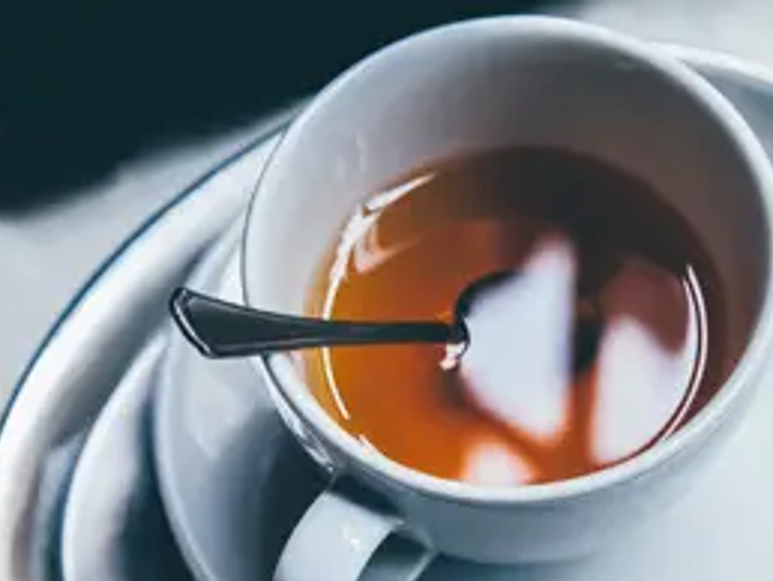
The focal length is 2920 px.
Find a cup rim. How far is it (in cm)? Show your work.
Pixel: (660, 447)
Endpoints: (289, 405), (768, 160)
Span in the image = sqrt((768 - 289)**2 + (405 - 160)**2) = 538 px
Real span ~ 10.2 cm
Depth = focal length * real span / span in the image = 2920 * 10.2 / 538 = 55.4 cm
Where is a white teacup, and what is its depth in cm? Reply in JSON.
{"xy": [453, 124], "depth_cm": 60.1}
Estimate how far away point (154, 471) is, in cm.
61.9
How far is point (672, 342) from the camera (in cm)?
60.3
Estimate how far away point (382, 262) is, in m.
0.612
